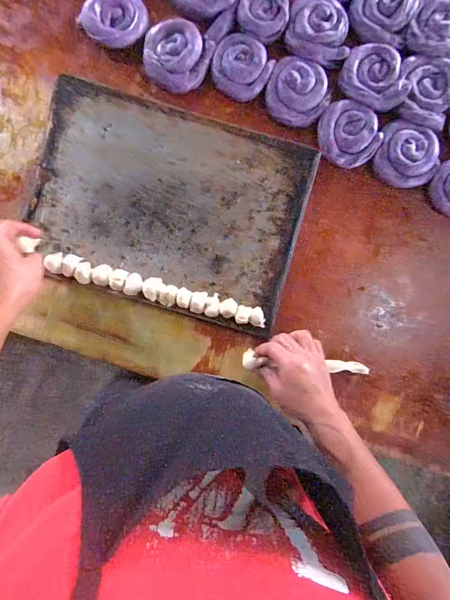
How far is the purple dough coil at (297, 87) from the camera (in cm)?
59.6
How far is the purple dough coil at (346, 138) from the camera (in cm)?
60.1
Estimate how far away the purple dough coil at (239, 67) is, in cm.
59.6
